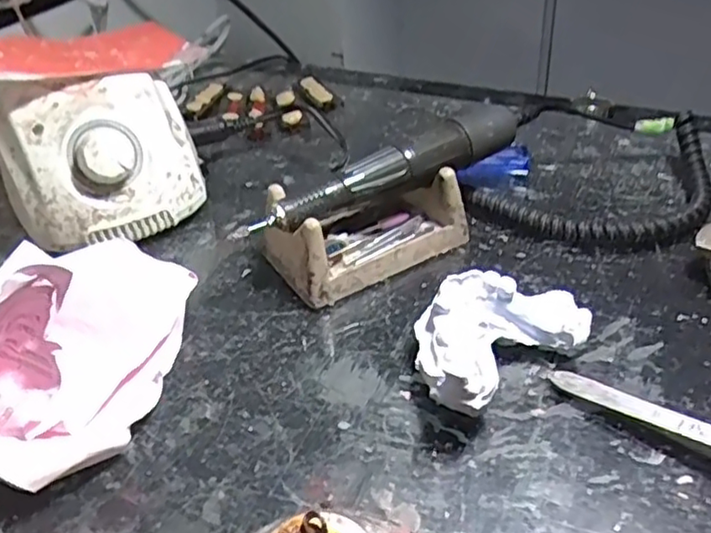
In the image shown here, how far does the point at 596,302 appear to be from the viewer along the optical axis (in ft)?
1.038

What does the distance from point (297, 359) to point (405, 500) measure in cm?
8.7

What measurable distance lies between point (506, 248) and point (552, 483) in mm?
147

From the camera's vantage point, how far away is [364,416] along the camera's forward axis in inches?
10.72

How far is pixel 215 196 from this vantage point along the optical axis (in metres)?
0.425

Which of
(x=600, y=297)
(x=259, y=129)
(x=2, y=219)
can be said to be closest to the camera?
(x=600, y=297)

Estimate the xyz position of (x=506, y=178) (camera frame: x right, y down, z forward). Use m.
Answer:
(0.096, -0.055, 0.412)

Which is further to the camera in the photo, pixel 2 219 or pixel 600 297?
pixel 2 219

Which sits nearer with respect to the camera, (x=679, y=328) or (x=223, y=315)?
(x=679, y=328)

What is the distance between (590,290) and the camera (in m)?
0.324

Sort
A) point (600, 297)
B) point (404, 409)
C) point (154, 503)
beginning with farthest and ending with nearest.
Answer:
point (600, 297)
point (404, 409)
point (154, 503)

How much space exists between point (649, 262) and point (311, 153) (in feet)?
0.761

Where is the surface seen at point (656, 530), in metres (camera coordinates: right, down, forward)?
(0.104, 0.091, 0.225)

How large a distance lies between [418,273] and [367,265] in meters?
0.030

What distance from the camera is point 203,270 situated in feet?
1.186

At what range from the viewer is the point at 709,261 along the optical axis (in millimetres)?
319

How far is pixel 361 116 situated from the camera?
510 mm

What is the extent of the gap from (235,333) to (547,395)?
147 millimetres

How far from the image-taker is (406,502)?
239mm

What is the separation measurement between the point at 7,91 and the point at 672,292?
1.243ft

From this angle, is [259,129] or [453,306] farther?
[259,129]

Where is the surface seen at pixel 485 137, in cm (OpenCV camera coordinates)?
(7.0, -6.9, 35.1)

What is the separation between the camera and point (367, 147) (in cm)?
47.2
